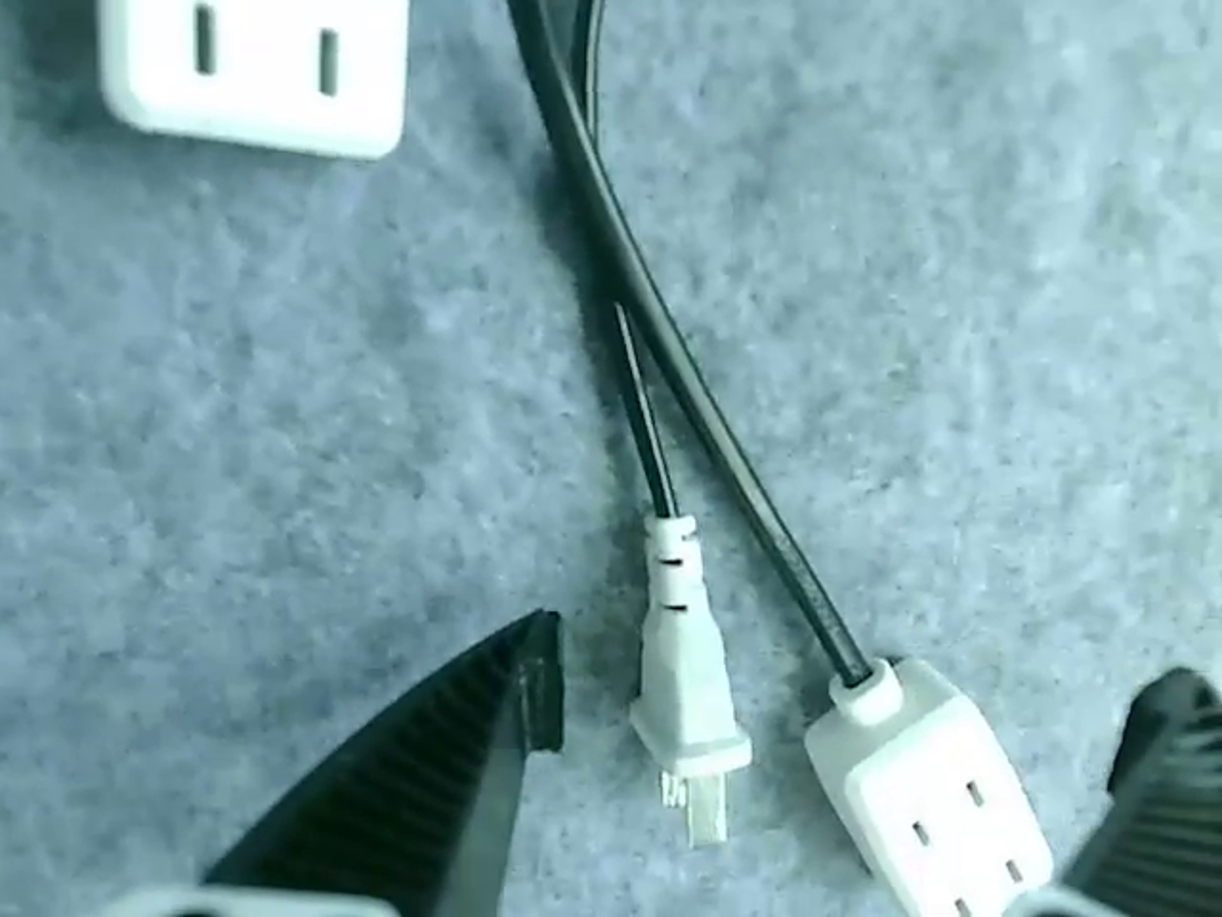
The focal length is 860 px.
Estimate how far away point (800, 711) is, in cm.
16.8
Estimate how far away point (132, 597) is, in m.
0.118
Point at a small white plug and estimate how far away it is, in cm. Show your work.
Location: (684, 725)
Edges: (647, 562), (719, 842)
Size in pixels = sqrt((719 - 647)^2 + (842 - 562)^2) = 289 px
Real size: about 5.1 cm
Depth = focal length * real size / size in pixels = 860 * 5.1 / 289 = 15.2 cm
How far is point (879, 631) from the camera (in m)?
0.168
